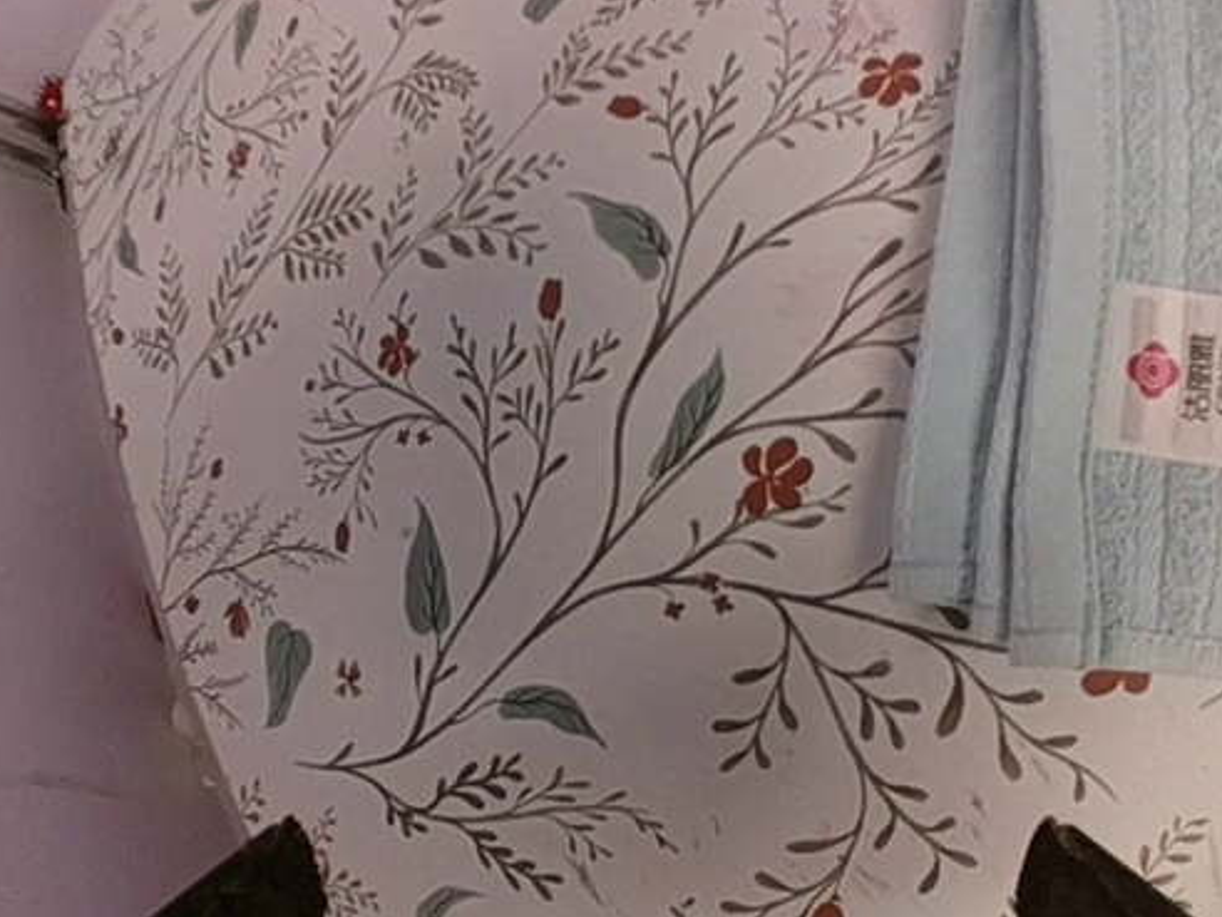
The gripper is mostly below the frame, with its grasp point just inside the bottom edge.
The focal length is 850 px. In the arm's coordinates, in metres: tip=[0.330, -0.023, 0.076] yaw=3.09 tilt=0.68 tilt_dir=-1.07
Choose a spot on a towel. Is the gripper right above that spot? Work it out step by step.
Towel: pixel (1185, 456)
Going straight down, the gripper lands at: (814, 754)
Error right in the picture: about 0.071 m
Error up in the picture: about 0.055 m
Picture right, in the arm's axes = (cos(yaw), sin(yaw)) = (cos(3.09), sin(3.09)) = (-0.999, 0.052)
Picture up, in the arm's axes = (-sin(yaw), cos(yaw)) = (-0.052, -0.999)
Move = error right * picture right + error up * picture up = 0.071 * (-0.999, 0.052) + 0.055 * (-0.052, -0.999) = (-0.074, -0.051) m
Goal = tip + move = (0.330, -0.023) + (-0.074, -0.051) = (0.256, -0.074) m
Distance to move = sqrt((-0.074)^2 + (-0.051)^2) = 0.090 m
Lined up (within 0.02 m)? 0.090 >= 0.02, so no
